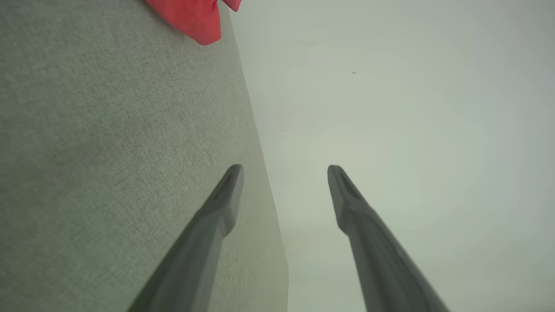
the spot at (214, 53) range from camera: 0.26 metres
shallower of the spot at (82, 274) and the spot at (215, 237): the spot at (215, 237)
the spot at (52, 42) camera distance: 0.10 metres
